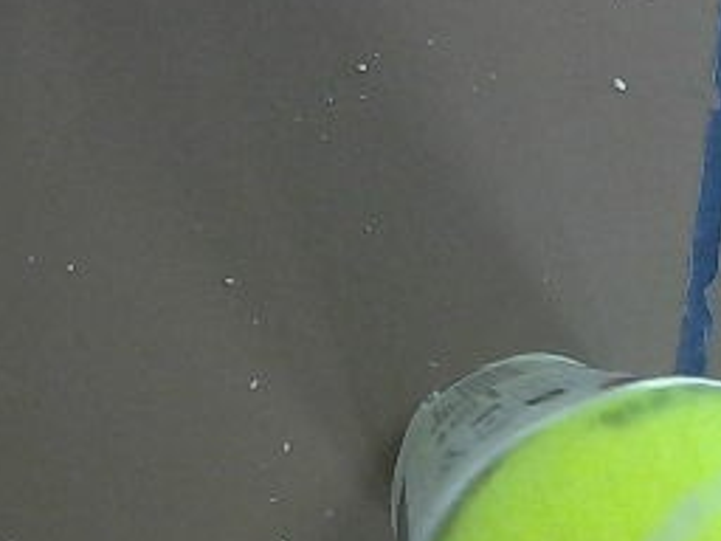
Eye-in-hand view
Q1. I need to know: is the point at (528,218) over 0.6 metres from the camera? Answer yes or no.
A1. No.

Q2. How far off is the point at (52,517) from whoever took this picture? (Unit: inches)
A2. It's roughly 15.7 inches from the lens.

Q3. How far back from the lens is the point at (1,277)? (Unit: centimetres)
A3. Close to 39.8 centimetres.

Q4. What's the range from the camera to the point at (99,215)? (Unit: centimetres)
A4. That's 39.6 centimetres.

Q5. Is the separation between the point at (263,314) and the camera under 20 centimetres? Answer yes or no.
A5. No.

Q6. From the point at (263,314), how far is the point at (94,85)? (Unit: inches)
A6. Looks like 3.2 inches.

